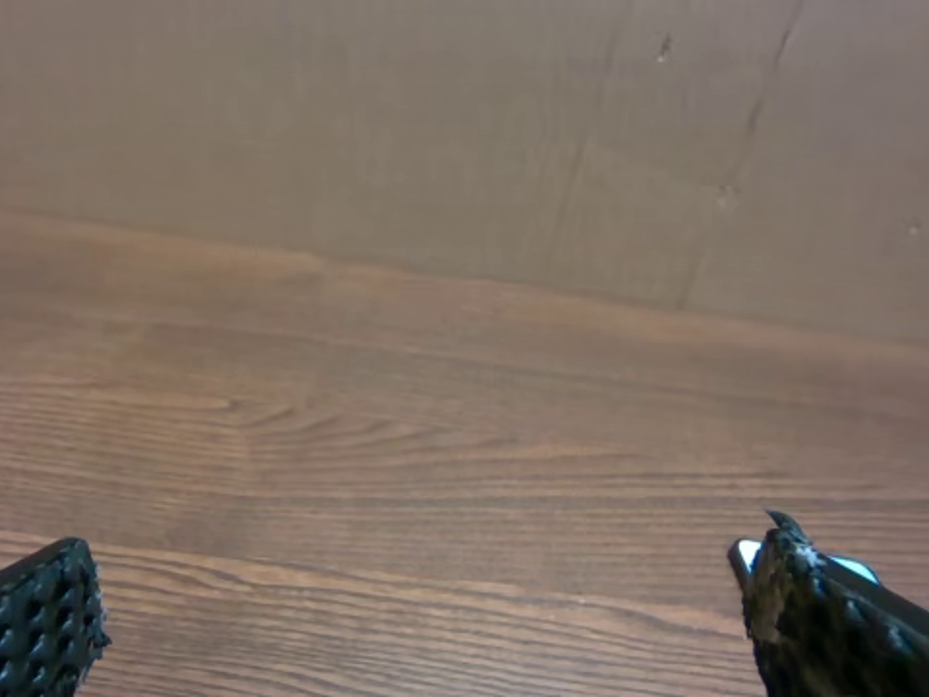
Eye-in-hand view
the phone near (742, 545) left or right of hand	right
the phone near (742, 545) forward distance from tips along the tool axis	19.8 centimetres
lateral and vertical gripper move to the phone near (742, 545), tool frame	right by 19.2 centimetres and down by 18.1 centimetres
